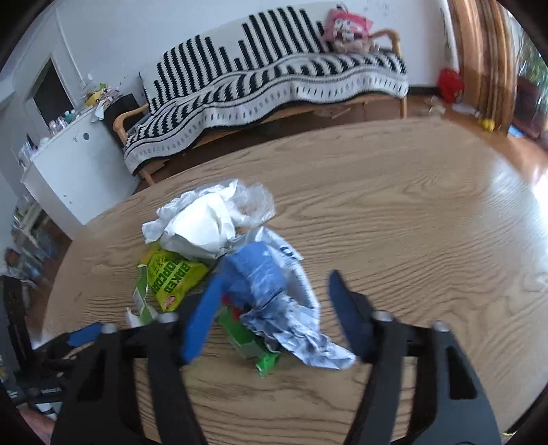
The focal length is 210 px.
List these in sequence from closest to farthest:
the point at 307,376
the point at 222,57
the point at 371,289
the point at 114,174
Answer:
the point at 307,376
the point at 371,289
the point at 222,57
the point at 114,174

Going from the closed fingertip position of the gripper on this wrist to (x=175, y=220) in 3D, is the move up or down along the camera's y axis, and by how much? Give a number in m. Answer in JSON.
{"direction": "up", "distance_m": 0.040}

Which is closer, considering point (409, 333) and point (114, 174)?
point (409, 333)

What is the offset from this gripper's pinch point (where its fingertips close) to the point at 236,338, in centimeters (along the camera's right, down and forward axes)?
(-3.0, 5.1, 1.3)

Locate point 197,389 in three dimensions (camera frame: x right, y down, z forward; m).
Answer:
(-0.075, 0.159, 0.146)

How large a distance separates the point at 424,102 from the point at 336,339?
6.699 ft

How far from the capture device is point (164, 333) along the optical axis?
63 millimetres

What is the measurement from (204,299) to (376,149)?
32.0 centimetres

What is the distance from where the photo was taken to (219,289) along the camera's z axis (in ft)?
0.35

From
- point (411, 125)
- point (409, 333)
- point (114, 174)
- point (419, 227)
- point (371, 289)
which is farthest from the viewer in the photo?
point (114, 174)

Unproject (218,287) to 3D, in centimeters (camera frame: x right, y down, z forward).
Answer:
(-3.1, 3.4, 10.7)

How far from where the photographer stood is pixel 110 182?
127.0 cm

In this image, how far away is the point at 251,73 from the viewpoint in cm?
101.1

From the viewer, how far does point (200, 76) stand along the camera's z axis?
3.687 ft

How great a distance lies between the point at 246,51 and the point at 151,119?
767mm

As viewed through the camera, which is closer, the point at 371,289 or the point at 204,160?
the point at 371,289

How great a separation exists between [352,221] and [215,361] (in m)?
0.20

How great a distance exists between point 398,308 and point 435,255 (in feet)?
0.23

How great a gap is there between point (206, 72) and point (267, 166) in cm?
131.0

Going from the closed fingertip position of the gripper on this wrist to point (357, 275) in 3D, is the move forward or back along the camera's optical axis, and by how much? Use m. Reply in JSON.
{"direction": "forward", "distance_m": 0.053}

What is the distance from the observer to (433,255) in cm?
16.5

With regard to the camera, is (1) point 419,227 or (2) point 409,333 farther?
(1) point 419,227

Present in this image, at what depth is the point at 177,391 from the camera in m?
0.04

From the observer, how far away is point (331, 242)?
0.21 m

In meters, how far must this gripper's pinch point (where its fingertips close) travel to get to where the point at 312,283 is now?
0.07

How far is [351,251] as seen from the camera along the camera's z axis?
200 millimetres

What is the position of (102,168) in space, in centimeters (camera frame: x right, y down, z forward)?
(-135.4, -44.2, 119.3)
